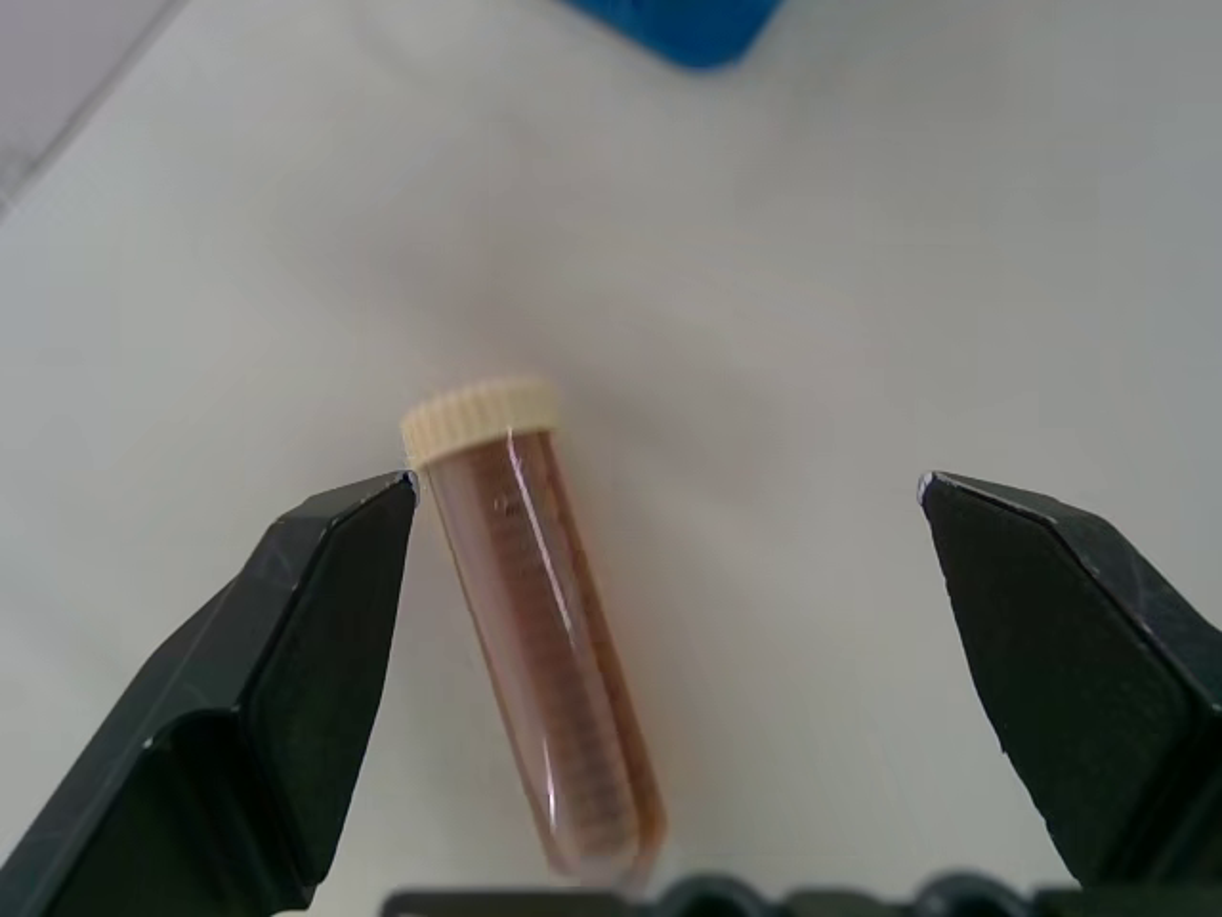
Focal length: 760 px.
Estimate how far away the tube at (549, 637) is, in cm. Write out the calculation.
Physical size ≈ 2.9 cm
Edges: (484, 655), (606, 623)
Size in the image = √((606 − 484)² + (655 − 623)²) = 126 px
Distance = focal length × physical size ÷ size in the image = 760 × 2.9 ÷ 126 = 17.5 cm
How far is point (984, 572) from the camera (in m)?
0.088
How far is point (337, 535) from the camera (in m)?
0.075
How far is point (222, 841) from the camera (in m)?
0.060
